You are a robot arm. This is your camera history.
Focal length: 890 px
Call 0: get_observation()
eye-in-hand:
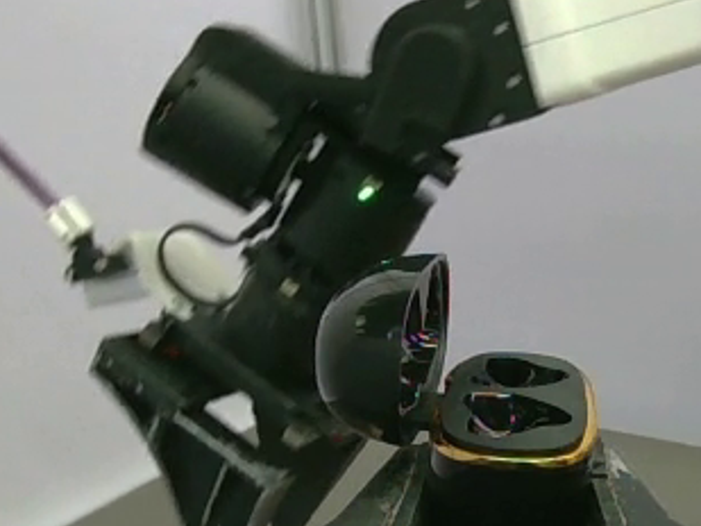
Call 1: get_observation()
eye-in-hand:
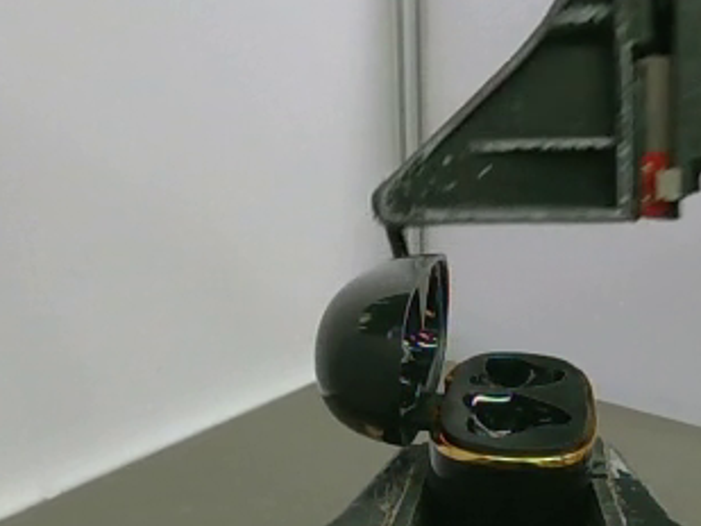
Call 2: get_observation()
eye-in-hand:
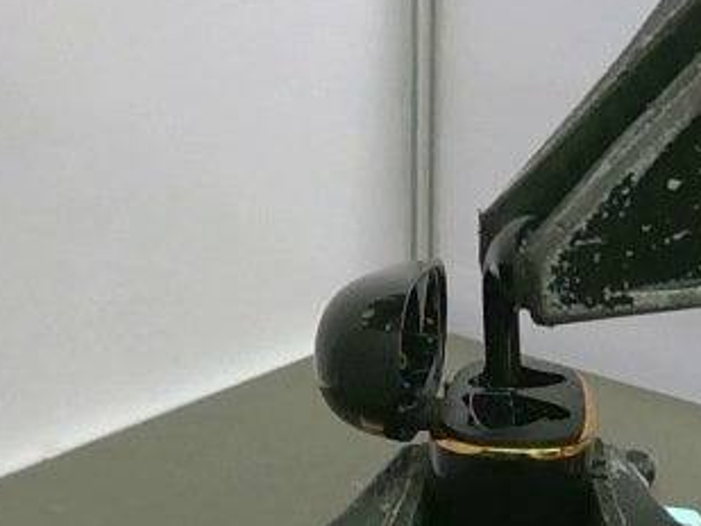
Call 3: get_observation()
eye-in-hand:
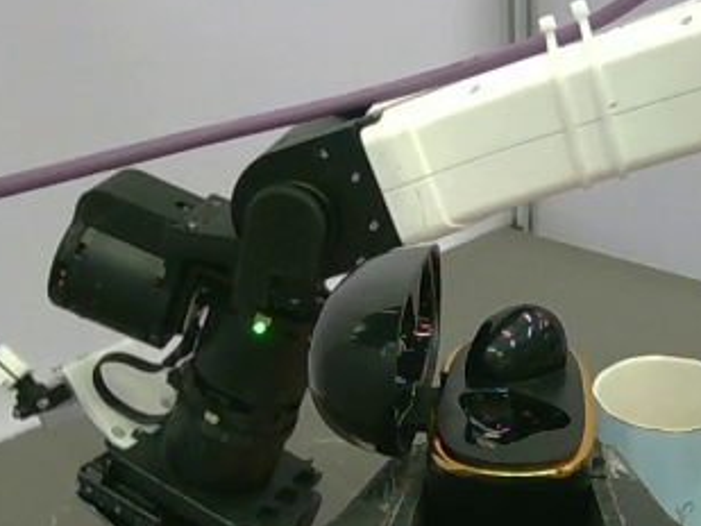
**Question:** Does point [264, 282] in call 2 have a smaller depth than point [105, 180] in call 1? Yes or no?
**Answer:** No.

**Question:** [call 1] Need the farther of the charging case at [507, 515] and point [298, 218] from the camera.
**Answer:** Point [298, 218].

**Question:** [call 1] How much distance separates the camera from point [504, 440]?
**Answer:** 11.3 centimeters.

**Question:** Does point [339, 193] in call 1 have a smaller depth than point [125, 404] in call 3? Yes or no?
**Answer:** No.

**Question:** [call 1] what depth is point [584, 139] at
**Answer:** 27.6 centimeters.

